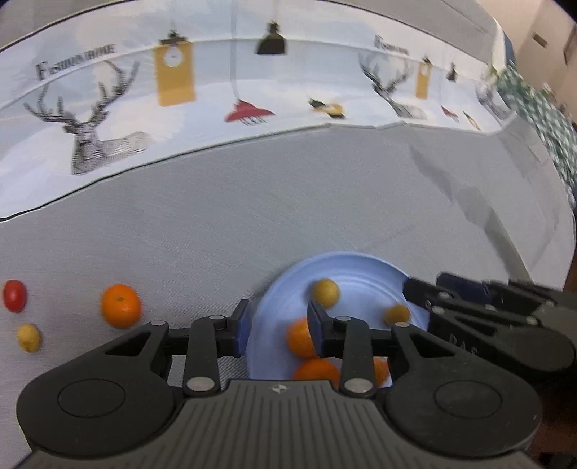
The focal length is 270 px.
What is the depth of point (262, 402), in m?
0.055
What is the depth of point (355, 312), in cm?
25.4
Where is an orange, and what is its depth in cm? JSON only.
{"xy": [119, 302], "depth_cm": 19.3}
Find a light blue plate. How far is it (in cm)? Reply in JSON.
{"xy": [371, 284], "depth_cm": 27.0}
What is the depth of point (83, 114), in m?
0.300
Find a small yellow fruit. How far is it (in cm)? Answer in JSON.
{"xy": [325, 290], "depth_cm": 24.2}
